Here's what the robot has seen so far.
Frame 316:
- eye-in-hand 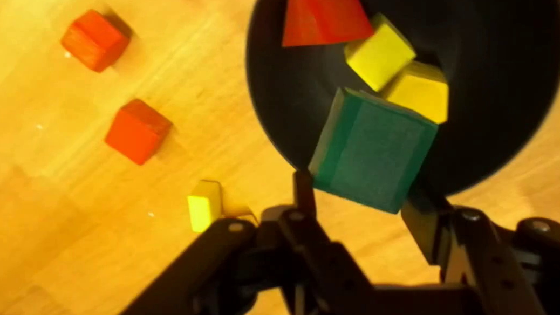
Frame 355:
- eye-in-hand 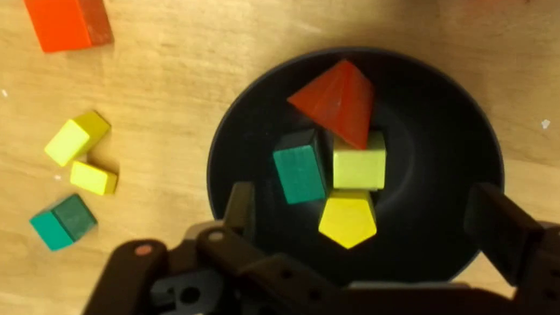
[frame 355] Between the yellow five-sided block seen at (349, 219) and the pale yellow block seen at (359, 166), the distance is 3.6 cm.
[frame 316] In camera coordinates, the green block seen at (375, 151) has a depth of 14.9 cm.
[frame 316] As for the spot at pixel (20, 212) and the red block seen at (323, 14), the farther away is the spot at pixel (20, 212).
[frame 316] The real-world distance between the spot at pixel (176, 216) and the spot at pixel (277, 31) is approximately 22.1 cm.
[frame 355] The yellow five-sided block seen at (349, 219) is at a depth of 26.0 cm.
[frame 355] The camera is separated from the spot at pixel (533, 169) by 27.2 cm.
